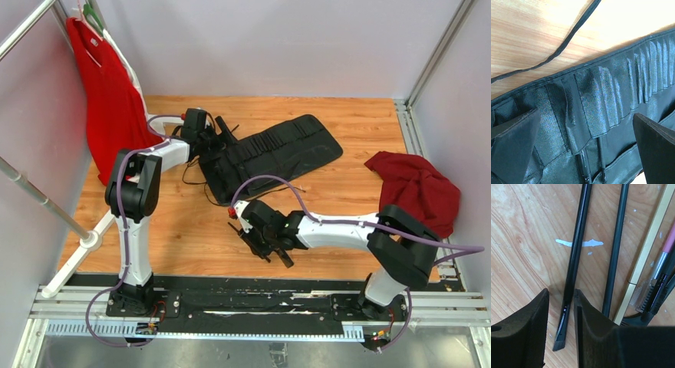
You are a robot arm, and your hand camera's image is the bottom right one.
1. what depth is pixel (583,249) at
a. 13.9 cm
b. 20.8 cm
a. 13.9 cm
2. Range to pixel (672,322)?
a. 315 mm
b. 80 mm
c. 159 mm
c. 159 mm
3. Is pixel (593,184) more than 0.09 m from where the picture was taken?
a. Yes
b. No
a. Yes
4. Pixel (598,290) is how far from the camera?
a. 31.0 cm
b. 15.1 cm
b. 15.1 cm
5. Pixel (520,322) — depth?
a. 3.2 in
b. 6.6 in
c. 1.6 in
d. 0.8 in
a. 3.2 in
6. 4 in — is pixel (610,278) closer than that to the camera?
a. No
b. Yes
a. No
